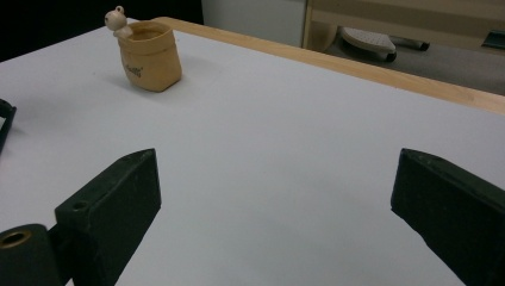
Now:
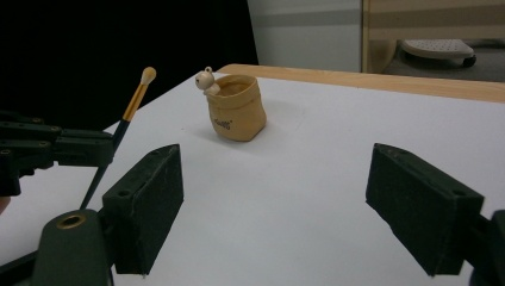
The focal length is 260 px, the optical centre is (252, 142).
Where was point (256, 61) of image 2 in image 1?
[201, 23]
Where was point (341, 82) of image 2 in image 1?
[264, 50]
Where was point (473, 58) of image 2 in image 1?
[394, 55]
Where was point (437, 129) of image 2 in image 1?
[328, 98]
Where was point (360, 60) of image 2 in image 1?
[301, 39]
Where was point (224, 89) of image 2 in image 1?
[139, 35]
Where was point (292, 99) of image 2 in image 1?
[213, 58]
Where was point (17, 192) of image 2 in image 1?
moved
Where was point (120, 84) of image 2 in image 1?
[31, 19]
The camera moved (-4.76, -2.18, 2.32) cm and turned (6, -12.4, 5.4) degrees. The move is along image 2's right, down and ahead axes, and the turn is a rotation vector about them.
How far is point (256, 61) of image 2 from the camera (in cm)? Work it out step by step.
Match in image 1: (201, 23)
Lens distortion: small
Without the rotation = (201, 23) rotated by (-6, 12.4, -5.4) degrees = (250, 59)
Shift in x = 250 - 256 = -6 px, too small to triangulate
Depth by eye ≈ 166.6 cm
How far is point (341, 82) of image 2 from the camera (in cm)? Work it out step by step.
Match in image 1: (264, 50)
Lens distortion: small
Without the rotation = (264, 50) rotated by (-6, 12.4, -5.4) degrees = (313, 74)
Shift in x = 313 - 341 = -28 px
Pixels from centre = 313 - 252 = 61 px
Depth = (focal length * move right - pixels from centre * move ahead) / shift = (260 * (-4.76) - 61 * 2.32) / (-28) = (-1237.6 - 141.52) / (-28) = -1379.12 / (-28) = 49.3 cm
